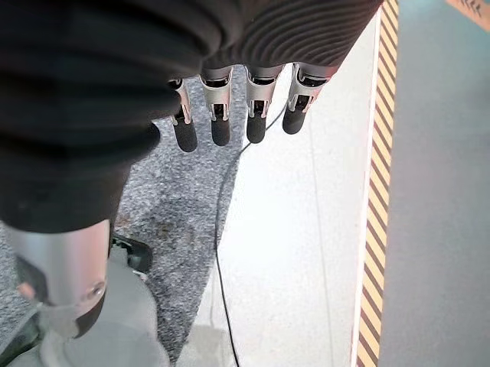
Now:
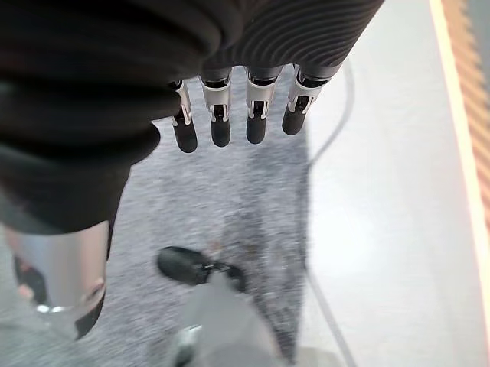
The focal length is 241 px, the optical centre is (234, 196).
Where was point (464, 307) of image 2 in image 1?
[338, 296]
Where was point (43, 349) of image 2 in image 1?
out of view
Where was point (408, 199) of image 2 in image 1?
[314, 200]
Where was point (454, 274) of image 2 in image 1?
[336, 268]
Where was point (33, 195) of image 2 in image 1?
on the gripper
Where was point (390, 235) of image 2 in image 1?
[294, 229]
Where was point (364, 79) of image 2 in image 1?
hidden
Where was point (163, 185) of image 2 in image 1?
hidden
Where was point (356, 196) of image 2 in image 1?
[274, 189]
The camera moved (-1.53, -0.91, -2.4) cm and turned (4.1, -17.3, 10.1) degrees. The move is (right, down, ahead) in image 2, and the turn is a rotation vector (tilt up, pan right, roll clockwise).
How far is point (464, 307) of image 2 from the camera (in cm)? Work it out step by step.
In image 1: (338, 296)
Lens distortion: small
With the camera's turn undone = (338, 296) rotated by (-4.1, 17.3, -10.1) degrees = (471, 310)
Disparity in x = 471 - 464 = 7 px, too small to triangulate
Depth by eye ~ 55.1 cm
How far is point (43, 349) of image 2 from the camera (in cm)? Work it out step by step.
In image 1: out of view, so can't triangulate
Depth by eye ~ 49.6 cm
